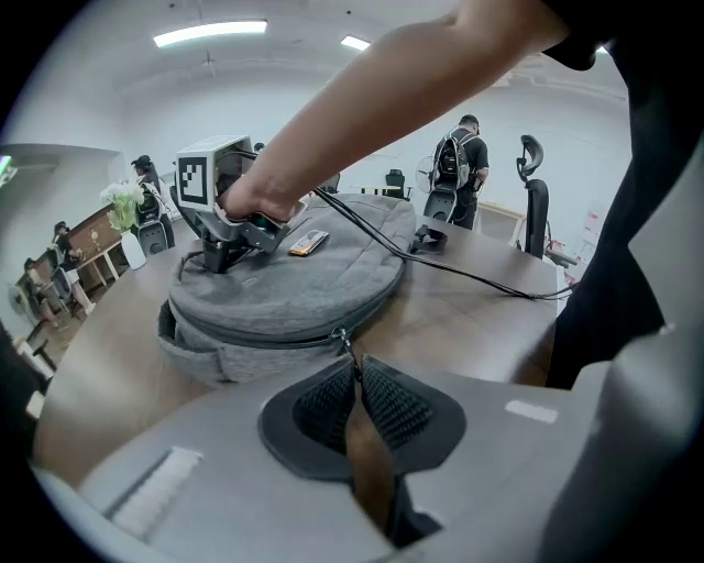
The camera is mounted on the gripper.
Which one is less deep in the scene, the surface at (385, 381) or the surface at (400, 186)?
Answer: the surface at (385, 381)
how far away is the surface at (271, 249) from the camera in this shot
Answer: 0.7 ft
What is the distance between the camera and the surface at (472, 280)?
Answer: 0.8 ft
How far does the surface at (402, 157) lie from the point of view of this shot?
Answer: 12.2 ft
